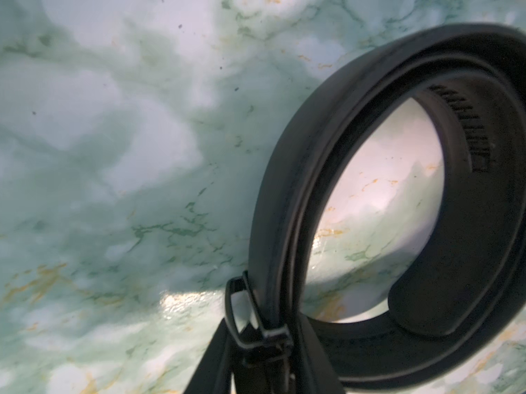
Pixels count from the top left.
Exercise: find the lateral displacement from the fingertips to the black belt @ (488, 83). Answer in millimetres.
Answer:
81 right
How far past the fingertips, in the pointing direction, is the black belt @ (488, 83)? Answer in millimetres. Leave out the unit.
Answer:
28
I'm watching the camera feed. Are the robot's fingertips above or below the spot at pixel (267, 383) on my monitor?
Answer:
above
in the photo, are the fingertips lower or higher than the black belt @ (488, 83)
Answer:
lower
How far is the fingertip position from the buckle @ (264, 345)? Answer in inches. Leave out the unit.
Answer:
0.9
